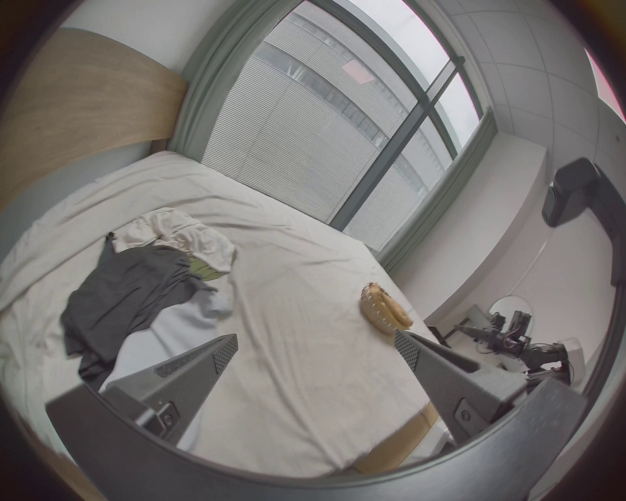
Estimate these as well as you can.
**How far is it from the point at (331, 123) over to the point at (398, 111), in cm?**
68 cm

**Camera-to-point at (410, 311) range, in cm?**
103 cm

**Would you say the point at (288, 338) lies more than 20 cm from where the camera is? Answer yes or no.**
yes

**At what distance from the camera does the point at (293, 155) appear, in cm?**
124 cm

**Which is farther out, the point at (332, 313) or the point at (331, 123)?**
the point at (331, 123)

